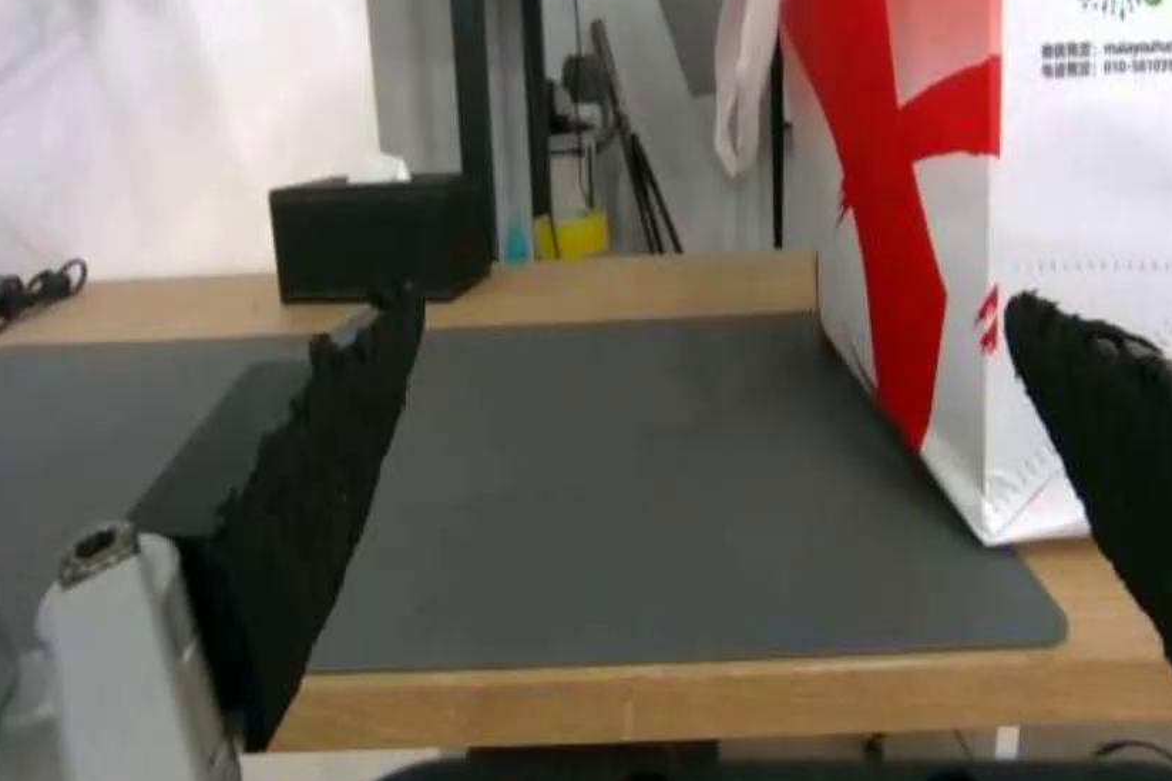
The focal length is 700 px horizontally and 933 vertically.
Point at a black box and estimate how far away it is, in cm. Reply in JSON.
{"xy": [352, 241], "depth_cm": 71.7}
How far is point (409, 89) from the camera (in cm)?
95.5
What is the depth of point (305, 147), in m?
0.879
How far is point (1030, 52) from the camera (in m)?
0.280
